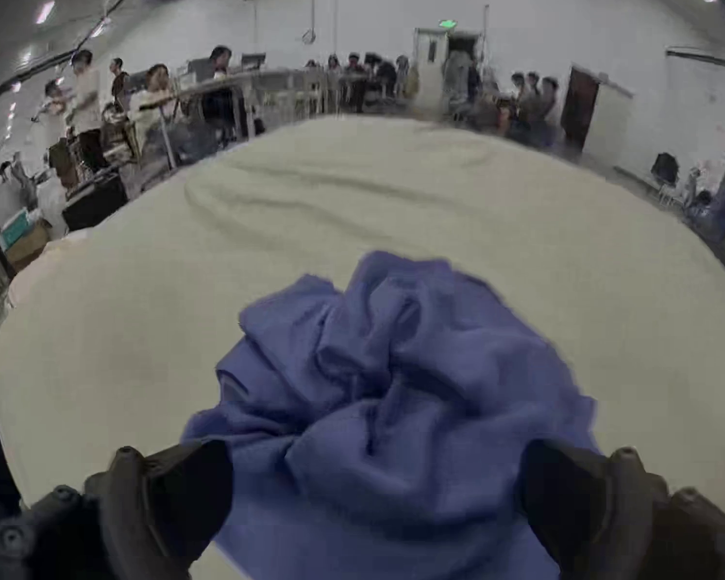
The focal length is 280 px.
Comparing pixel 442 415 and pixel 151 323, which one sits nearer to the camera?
pixel 442 415

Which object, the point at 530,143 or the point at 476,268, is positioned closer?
the point at 476,268

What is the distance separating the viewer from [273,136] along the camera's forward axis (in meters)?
0.715

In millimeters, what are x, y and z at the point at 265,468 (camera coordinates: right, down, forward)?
(-50, 89, 116)

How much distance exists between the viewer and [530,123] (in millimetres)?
3041

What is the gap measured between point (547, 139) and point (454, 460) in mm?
6123

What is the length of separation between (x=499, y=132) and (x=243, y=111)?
3.585 m

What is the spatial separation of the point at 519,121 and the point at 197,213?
4.379 m

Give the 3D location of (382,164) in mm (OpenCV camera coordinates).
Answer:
(38, -245, 507)

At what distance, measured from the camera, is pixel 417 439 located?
0.122 meters

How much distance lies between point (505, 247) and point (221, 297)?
0.330m

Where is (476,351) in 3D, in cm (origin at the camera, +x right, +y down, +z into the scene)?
(6.6, 3.5, 14.8)

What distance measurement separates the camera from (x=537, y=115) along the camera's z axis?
2940 millimetres

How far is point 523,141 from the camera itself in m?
3.392

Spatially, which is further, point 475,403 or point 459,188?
point 459,188

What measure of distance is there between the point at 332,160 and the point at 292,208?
0.721ft

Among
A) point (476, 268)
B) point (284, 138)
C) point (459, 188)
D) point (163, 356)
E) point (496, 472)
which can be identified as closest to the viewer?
point (496, 472)

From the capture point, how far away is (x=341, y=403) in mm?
137

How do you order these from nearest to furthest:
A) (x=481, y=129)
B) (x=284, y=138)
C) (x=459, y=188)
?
1. (x=459, y=188)
2. (x=284, y=138)
3. (x=481, y=129)

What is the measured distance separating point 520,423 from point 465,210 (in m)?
0.330

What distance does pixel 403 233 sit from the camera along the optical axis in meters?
0.324

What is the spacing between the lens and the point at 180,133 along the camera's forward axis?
1.527 meters

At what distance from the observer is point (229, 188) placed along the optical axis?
42.8 centimetres
